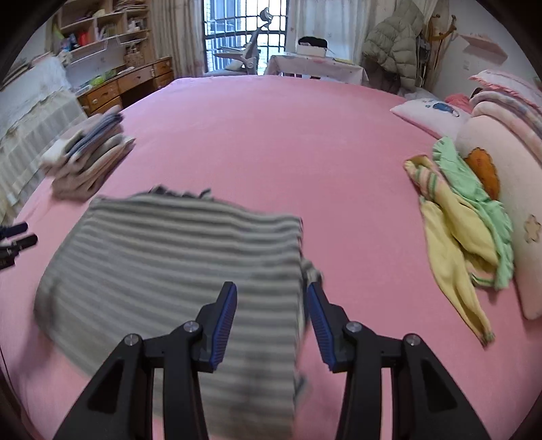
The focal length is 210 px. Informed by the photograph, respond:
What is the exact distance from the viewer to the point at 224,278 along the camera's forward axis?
243 millimetres

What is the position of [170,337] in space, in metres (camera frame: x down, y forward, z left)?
(0.043, 0.069, 0.042)

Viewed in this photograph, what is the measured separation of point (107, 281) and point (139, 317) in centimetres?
8.6

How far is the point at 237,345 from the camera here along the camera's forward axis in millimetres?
195

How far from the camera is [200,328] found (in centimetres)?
7.6

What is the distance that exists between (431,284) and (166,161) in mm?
573

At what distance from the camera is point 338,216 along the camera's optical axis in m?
0.324

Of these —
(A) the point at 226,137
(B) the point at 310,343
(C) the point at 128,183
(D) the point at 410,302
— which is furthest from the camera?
(A) the point at 226,137

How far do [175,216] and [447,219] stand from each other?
504 millimetres

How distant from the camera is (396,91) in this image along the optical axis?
50.00 inches

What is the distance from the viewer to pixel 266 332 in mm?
204

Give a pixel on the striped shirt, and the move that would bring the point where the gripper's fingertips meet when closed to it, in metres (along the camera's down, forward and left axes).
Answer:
(169, 250), offset (-0.010, 0.139, 0.147)

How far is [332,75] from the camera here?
1109 millimetres

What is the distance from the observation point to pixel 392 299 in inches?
9.56

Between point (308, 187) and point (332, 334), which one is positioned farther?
point (308, 187)

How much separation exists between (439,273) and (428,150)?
484mm

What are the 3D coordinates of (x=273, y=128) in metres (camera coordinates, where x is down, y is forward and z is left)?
(-0.274, 0.496, -0.004)

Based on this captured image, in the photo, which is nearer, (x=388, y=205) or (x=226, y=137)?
(x=388, y=205)
